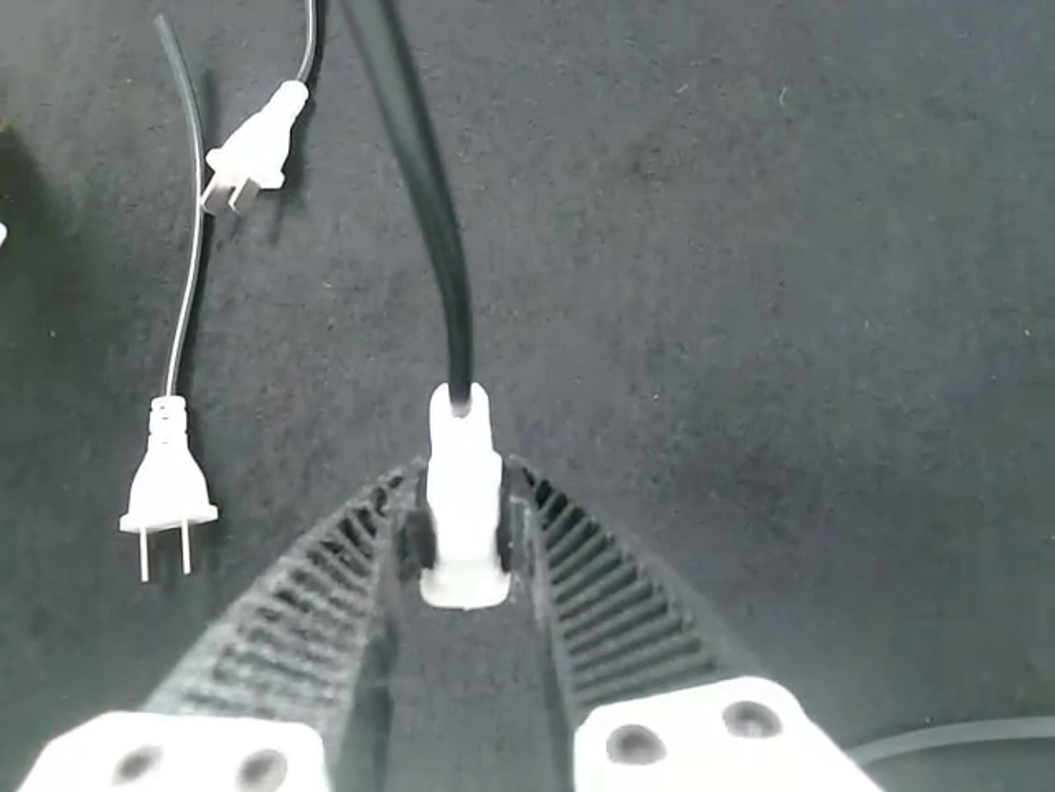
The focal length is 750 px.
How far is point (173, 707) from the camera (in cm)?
7.9
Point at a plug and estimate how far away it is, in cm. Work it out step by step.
Position in the image: (167, 484)
Edges: (133, 480), (210, 501)
Size in the image = sqrt((210 - 133)^2 + (501 - 480)^2) = 80 px
Physical size: about 2.2 cm
Distance = focal length * physical size / size in the image = 750 * 2.2 / 80 = 20.6 cm
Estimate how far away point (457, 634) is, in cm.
20.3
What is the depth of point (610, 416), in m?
0.213
